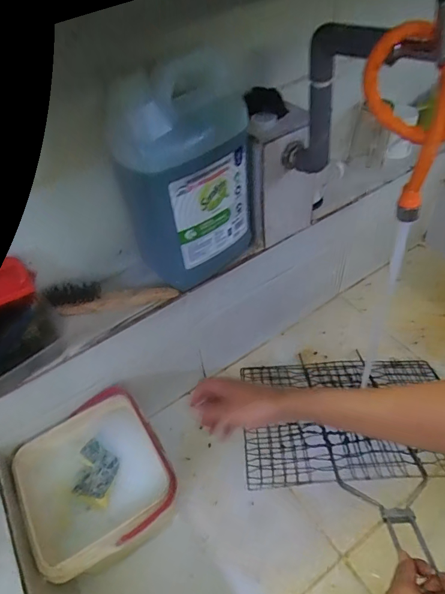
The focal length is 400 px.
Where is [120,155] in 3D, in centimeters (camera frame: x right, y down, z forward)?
(-12.3, -17.0, 47.6)

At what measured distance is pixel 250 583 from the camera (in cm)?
63.1

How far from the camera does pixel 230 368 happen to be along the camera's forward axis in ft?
2.808

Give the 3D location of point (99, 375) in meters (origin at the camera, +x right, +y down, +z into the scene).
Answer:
(-0.204, 0.131, 0.659)

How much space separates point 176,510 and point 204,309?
360 mm

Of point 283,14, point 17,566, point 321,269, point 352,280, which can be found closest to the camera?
point 283,14

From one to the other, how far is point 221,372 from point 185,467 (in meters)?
0.202

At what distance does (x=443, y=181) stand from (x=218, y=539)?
88.2cm

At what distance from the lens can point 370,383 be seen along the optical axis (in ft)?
2.554

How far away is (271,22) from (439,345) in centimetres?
71.6

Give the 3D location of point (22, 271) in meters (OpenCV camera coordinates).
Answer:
(-0.280, -0.036, 0.556)

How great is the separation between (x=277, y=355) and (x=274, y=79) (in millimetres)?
535

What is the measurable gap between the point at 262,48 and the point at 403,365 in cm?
64.1

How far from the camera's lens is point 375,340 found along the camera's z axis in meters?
0.884

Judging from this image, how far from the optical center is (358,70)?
53.4 cm

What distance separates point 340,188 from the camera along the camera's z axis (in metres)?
0.750

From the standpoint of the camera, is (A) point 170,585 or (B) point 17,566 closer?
(B) point 17,566

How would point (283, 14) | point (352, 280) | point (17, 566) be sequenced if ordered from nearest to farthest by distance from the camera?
point (283, 14) < point (17, 566) < point (352, 280)

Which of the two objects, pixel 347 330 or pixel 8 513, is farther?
pixel 347 330

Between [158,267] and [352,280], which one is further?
[352,280]

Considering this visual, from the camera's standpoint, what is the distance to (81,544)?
58.7 cm

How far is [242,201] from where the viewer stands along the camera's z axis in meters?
0.590

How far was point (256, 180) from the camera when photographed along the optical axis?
605 millimetres
